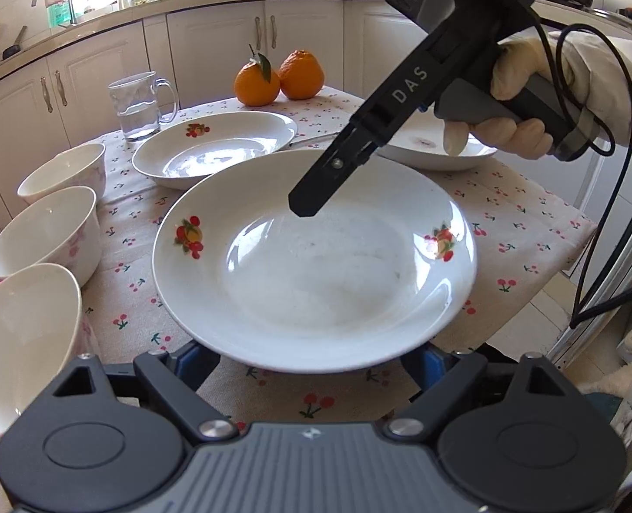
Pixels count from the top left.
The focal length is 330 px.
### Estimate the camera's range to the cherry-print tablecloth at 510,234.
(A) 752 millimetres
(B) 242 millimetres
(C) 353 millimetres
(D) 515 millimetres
(B)

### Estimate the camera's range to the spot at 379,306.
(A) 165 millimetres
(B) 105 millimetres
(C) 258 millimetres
(A)

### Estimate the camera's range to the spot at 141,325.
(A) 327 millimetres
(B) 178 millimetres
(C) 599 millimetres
(B)

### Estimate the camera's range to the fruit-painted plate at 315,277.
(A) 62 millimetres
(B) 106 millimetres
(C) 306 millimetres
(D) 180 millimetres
(D)

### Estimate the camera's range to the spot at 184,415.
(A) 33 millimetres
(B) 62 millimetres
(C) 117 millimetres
(B)

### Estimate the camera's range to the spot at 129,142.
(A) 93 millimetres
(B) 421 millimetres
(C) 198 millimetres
(B)

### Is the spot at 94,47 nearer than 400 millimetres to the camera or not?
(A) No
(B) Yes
(A)

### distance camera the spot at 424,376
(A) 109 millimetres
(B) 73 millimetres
(A)

